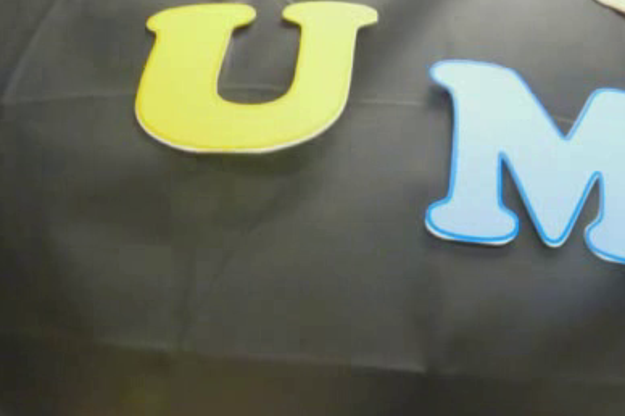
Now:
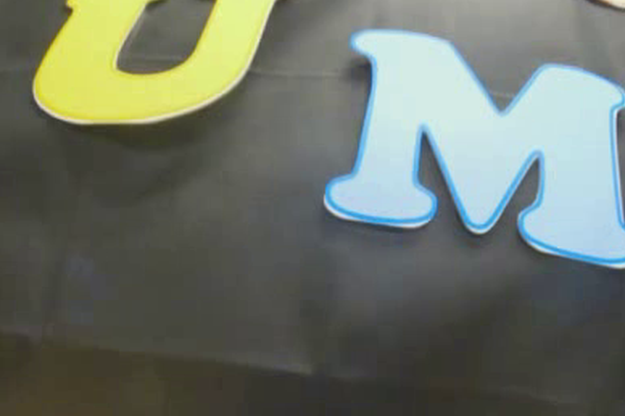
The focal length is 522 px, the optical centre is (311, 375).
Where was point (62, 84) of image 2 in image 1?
[165, 112]
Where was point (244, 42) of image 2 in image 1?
[338, 74]
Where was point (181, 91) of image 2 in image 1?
[289, 121]
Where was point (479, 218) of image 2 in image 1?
[554, 234]
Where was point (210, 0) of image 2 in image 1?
[295, 29]
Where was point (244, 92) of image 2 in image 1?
[341, 121]
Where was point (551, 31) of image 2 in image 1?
[596, 52]
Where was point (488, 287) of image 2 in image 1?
[564, 292]
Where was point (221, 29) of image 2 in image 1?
[313, 60]
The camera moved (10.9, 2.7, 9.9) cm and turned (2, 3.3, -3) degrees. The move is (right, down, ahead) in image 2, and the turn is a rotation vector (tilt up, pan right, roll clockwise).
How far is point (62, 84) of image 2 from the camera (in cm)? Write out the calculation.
Match in image 1: (165, 112)
Lens distortion: too large to triangulate
Estimated depth ≈ 52.1 cm
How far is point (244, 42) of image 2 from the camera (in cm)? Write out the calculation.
Match in image 1: (338, 74)
Lens distortion: too large to triangulate
Estimated depth ≈ 54.4 cm
